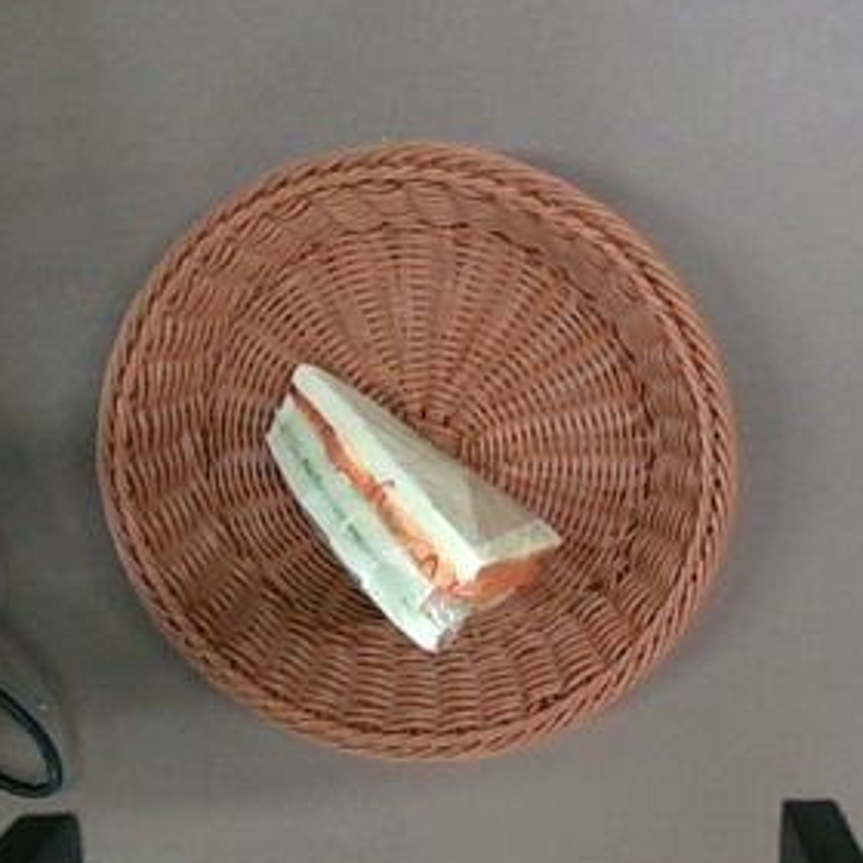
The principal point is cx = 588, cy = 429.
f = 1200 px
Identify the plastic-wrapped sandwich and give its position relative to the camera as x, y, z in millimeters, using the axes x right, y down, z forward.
(-67, 44, 501)
